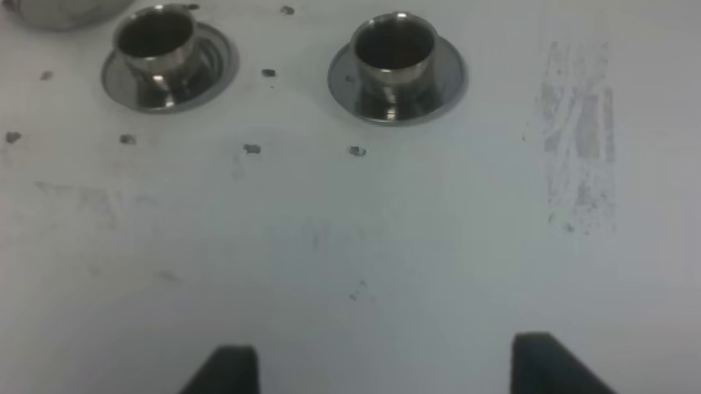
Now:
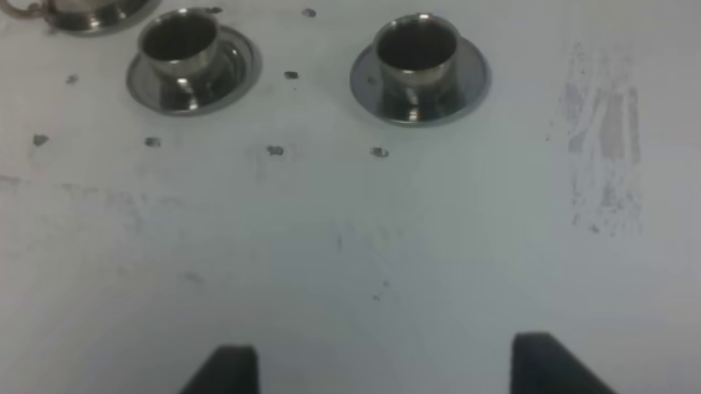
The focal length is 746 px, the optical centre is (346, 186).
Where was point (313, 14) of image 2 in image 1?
[291, 11]
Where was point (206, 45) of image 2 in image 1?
[183, 42]
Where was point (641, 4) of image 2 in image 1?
[617, 5]
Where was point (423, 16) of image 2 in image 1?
[400, 15]
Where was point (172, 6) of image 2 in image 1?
[148, 3]
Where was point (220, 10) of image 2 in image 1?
[197, 7]
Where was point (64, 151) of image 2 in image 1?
[37, 148]
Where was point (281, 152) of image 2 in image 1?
[258, 150]
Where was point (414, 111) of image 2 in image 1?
[392, 110]
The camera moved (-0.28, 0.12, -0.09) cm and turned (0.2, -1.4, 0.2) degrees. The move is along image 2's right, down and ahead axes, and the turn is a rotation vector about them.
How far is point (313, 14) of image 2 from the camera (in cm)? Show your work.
Match in image 1: (291, 11)
Lens distortion: small
Corrected for the turn = (291, 11) rotated by (-0.2, 1.4, -0.2) degrees = (309, 14)
Parallax in x = 309 - 313 = -4 px, too small to triangulate
Depth by eye ~ 59.3 cm
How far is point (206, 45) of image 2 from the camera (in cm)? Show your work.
Match in image 1: (183, 42)
Lens distortion: small
Corrected for the turn = (183, 42) rotated by (-0.2, 1.4, -0.2) degrees = (202, 46)
Parallax in x = 202 - 206 = -4 px, too small to triangulate
Depth by eye ~ 53.4 cm
